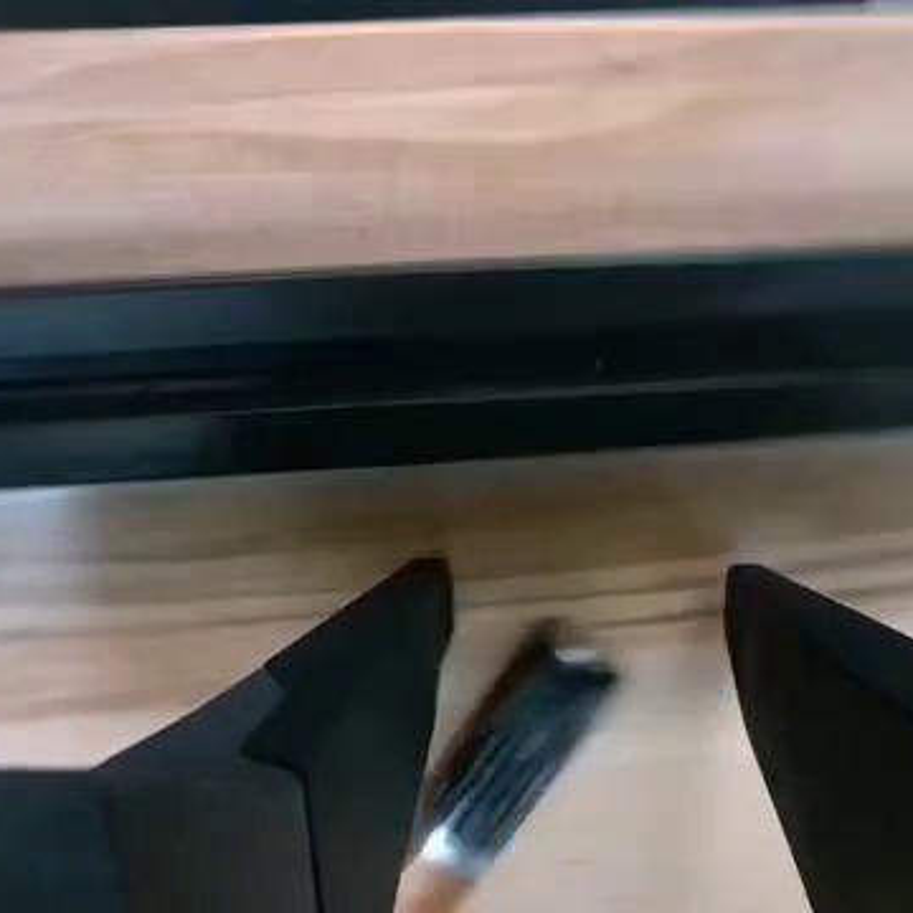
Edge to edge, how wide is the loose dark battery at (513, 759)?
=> Around 0.5 inches across.
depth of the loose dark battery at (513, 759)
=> Roughly 4.2 inches.
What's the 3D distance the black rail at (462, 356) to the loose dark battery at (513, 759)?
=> Somewhere around 2.2 inches.
